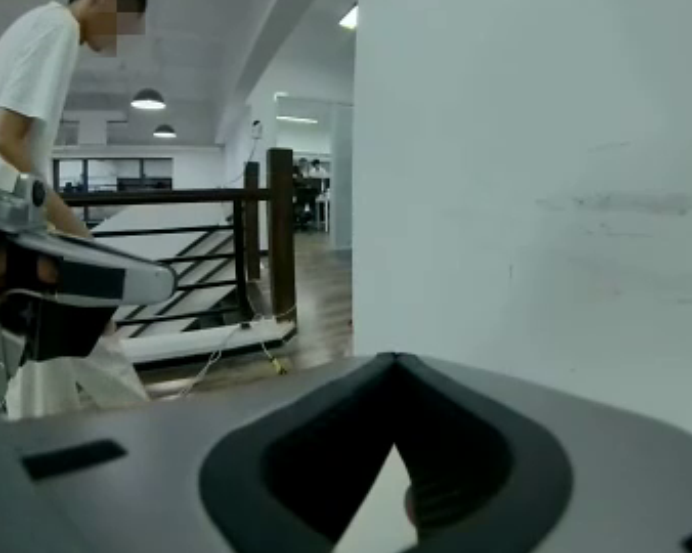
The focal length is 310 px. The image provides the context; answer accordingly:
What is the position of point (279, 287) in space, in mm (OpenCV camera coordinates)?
(-471, 85, 2239)

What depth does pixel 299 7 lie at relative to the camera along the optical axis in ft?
4.753

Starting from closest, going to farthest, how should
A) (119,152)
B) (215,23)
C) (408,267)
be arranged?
(408,267), (215,23), (119,152)

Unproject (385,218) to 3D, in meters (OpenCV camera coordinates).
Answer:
(0.095, -0.139, 0.734)

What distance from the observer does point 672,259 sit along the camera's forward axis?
230 mm

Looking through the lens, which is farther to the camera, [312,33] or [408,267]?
[312,33]

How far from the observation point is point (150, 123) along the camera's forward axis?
14.461 feet

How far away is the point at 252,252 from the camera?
2941 millimetres

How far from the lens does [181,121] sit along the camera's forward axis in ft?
14.669

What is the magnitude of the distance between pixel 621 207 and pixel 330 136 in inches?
190.68

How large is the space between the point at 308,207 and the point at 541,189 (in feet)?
17.238

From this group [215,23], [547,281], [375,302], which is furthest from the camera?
[215,23]

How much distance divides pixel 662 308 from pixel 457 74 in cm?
48.5

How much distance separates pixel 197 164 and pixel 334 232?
262.1 cm

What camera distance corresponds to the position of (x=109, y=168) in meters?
4.671

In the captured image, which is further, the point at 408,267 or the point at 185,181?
the point at 185,181

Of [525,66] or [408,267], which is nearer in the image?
[525,66]

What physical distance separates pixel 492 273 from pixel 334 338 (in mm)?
1944

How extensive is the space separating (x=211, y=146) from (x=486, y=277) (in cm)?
545.9

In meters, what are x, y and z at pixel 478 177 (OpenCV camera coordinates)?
(0.218, -0.160, 0.463)

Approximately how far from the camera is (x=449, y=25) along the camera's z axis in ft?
1.429

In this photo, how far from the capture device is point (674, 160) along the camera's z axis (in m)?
0.202

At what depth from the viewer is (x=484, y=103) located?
415mm
